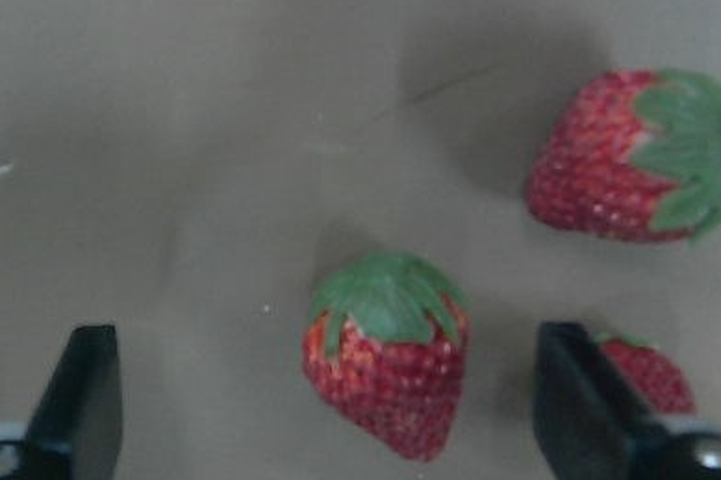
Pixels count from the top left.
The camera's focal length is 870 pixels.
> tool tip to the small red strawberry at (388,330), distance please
1.7 cm.
